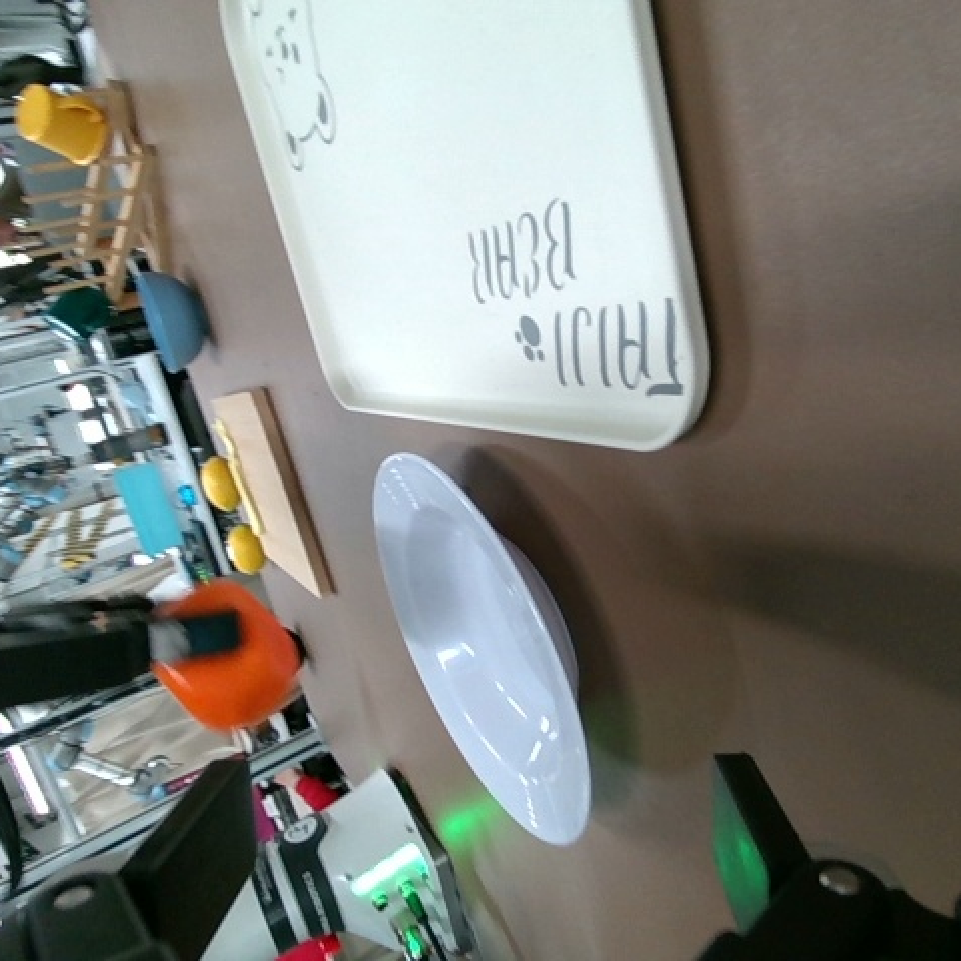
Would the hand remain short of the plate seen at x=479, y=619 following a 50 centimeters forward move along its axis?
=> Nope.
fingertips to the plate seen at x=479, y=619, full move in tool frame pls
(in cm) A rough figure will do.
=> left 2, down 6, forward 29
